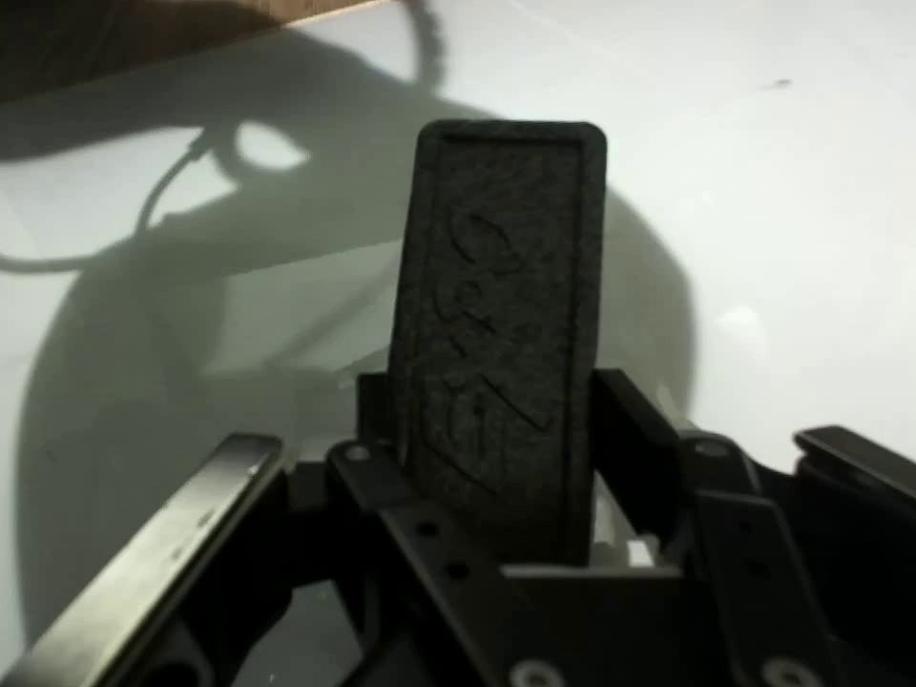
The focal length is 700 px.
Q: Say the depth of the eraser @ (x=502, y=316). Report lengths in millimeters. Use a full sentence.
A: The eraser @ (x=502, y=316) lies at roughly 167 millimeters from the camera.
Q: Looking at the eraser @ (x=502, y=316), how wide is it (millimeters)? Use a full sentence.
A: The width of the eraser @ (x=502, y=316) is 48 millimeters.
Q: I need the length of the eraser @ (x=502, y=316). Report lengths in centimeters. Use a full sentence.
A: Tip to tip, the eraser @ (x=502, y=316) measures about 10.7 centimeters.
